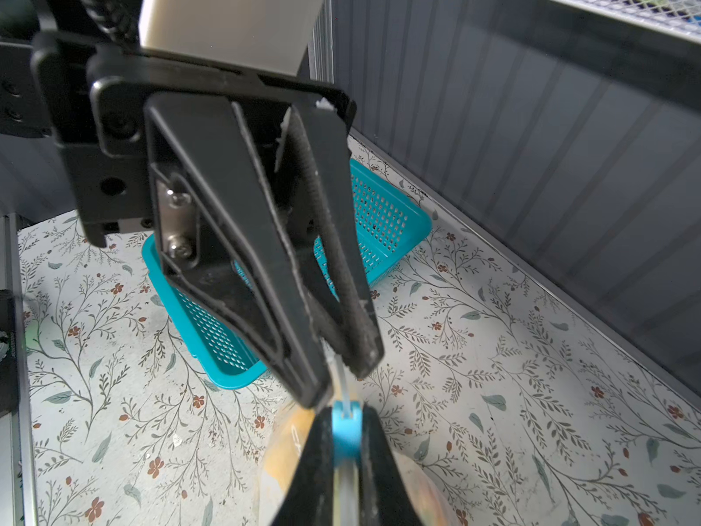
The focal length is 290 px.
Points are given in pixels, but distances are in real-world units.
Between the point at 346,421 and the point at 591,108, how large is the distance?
0.483 meters

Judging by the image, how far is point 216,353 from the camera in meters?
0.339

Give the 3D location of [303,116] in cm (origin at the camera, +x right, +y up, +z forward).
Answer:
(-1.6, 4.6, 9.8)

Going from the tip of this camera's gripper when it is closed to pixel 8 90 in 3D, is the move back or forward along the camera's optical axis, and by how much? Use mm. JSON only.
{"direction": "forward", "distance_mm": 28}

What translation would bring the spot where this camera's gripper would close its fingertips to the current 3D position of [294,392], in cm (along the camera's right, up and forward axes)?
(-1.4, 1.5, -1.4)

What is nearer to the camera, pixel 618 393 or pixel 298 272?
pixel 298 272

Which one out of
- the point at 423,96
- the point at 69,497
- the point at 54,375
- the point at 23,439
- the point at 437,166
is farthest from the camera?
the point at 437,166

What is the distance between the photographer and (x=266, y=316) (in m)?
0.082

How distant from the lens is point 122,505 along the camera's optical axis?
0.332 meters

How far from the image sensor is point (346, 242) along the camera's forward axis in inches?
3.53

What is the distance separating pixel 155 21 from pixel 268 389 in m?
0.394

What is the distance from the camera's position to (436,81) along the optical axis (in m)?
0.539

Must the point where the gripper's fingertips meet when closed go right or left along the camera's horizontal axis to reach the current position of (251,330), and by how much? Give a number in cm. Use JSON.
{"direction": "left", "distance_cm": 2.9}

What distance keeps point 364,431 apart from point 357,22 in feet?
2.502

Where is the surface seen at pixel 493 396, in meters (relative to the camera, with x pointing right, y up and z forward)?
(0.192, -0.168, 0.403)

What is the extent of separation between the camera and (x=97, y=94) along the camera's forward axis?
72 mm

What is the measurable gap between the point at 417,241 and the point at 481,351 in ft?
0.591

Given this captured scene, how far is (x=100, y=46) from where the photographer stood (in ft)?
0.269

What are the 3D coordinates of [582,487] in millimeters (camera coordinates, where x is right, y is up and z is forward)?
(268, -242, 348)

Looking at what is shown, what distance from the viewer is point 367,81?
687 millimetres

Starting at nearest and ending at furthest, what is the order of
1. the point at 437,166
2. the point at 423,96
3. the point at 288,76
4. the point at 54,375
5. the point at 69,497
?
the point at 288,76 → the point at 69,497 → the point at 54,375 → the point at 423,96 → the point at 437,166

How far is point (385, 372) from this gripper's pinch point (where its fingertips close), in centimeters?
34.0

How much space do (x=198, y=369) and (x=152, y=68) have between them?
416 millimetres

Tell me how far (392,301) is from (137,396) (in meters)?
0.378

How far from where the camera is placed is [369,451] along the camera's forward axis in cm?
7.5

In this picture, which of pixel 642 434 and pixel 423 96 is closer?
pixel 642 434

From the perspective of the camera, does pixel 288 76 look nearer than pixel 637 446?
Yes
